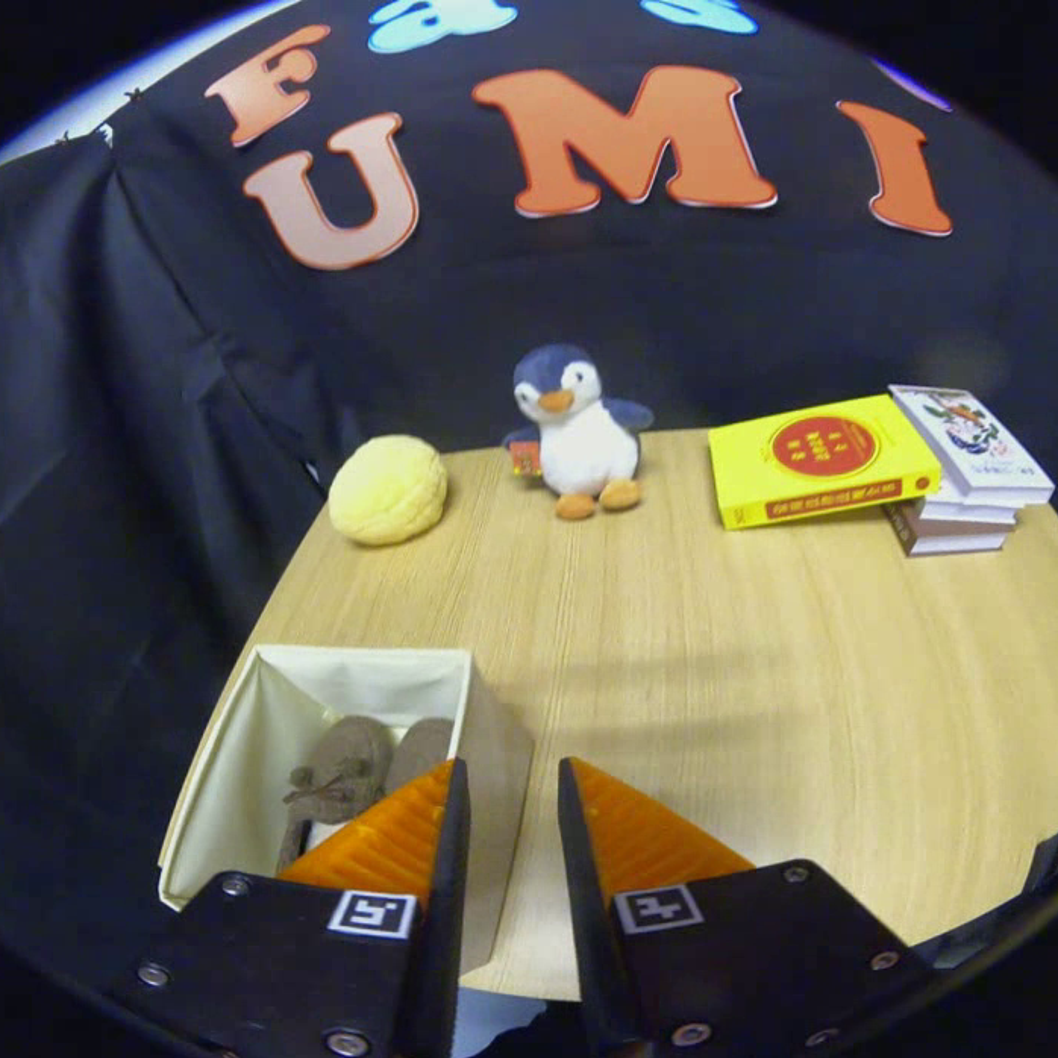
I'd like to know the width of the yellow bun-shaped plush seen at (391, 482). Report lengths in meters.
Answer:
0.151
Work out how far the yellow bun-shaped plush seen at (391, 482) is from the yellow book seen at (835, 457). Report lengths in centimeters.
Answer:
52.7
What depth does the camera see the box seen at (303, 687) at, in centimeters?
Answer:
38.0
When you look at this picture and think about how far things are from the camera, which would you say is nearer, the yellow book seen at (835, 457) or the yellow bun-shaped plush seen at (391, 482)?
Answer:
yellow book
